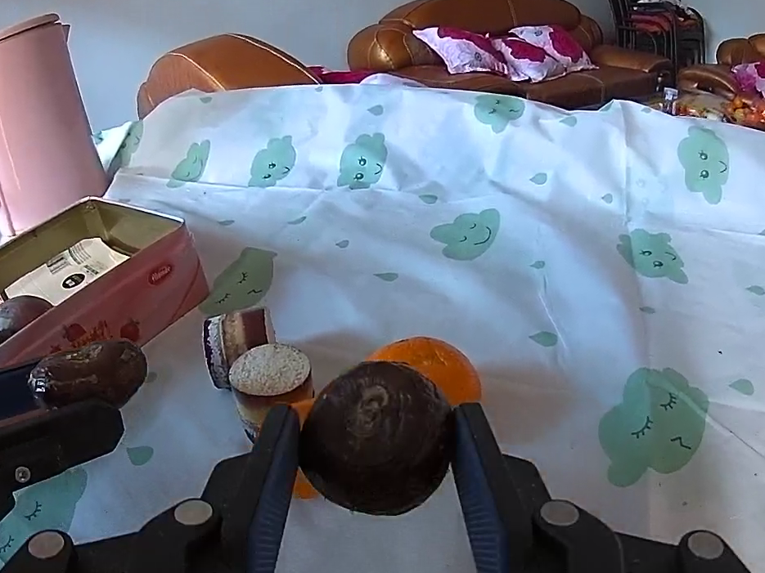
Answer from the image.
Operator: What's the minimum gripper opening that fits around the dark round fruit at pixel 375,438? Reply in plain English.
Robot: Measured across, the dark round fruit at pixel 375,438 comes to 1.4 inches.
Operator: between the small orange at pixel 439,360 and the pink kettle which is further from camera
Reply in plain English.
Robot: In terms of distance to the camera, between the small orange at pixel 439,360 and the pink kettle the larger belongs to the pink kettle.
